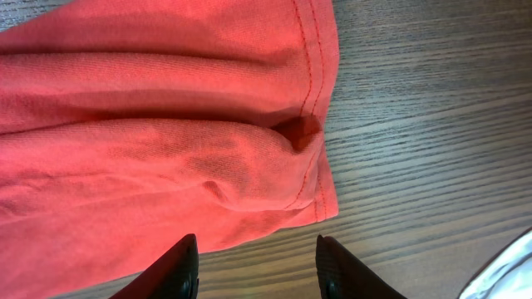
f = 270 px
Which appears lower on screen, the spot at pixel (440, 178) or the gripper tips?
the gripper tips

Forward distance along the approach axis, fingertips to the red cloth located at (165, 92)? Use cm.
4.8 cm

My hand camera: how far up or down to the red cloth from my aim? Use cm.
4.4 cm up

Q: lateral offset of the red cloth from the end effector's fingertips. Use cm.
4.4 cm left

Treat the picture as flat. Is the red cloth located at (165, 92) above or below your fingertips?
above

